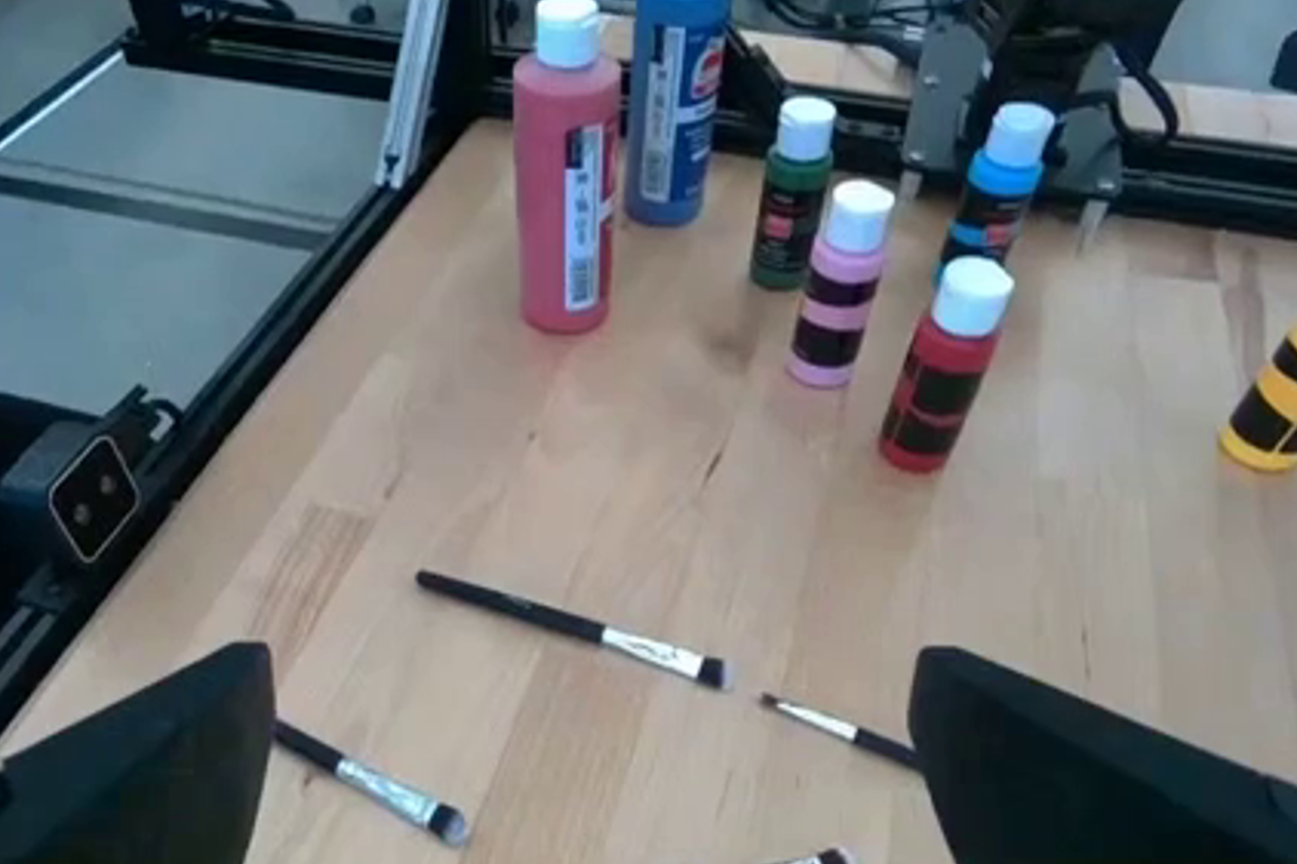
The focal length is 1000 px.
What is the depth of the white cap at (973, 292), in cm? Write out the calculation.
True size ≈ 3.0 cm
Edges: (958, 333), (985, 261)
Size in pixels = sqrt((985 - 958)^2 + (333 - 261)^2) = 77 px
Depth = focal length * true size / size in pixels = 1000 * 3.0 / 77 = 39.0 cm
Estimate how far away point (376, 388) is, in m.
0.52
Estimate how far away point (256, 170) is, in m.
2.25
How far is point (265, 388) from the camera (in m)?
0.53
